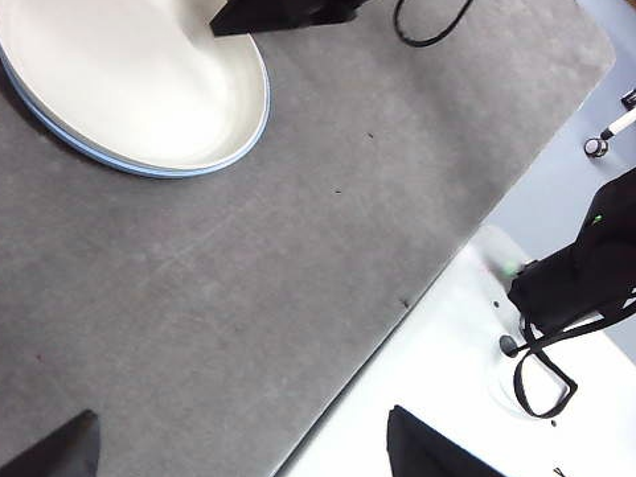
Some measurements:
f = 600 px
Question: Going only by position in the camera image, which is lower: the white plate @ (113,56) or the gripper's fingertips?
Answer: the gripper's fingertips

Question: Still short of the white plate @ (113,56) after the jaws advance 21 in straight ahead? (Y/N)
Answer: N

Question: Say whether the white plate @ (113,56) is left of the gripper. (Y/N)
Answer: Y

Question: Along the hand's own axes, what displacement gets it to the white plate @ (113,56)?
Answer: 3.9 in to the left, 2.8 in up, 14.5 in forward

